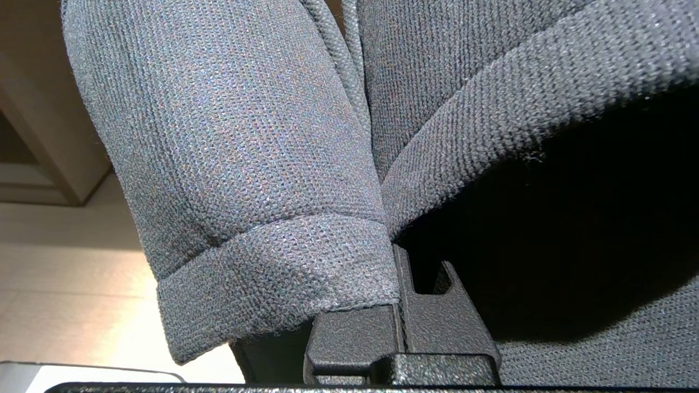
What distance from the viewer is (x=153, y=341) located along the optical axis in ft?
2.350

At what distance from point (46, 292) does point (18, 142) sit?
488mm

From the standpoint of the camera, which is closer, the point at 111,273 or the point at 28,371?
the point at 28,371

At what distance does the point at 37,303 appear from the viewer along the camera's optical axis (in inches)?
29.81

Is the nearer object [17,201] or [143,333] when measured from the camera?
[143,333]

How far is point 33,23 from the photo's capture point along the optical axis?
74.9 cm

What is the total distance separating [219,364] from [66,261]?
0.472 meters

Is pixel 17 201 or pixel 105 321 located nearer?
pixel 105 321

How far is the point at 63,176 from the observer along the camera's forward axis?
86.9cm

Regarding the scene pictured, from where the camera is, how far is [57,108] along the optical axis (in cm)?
82.4

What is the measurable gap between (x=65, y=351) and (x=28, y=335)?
93 millimetres

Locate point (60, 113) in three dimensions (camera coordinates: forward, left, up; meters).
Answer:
(0.835, 0.686, 0.202)

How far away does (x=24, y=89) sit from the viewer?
73.7cm

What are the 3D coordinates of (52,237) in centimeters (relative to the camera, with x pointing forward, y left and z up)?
(87.4, 74.0, -10.0)

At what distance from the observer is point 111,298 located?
775 millimetres

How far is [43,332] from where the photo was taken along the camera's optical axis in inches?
28.29

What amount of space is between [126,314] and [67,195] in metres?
0.406

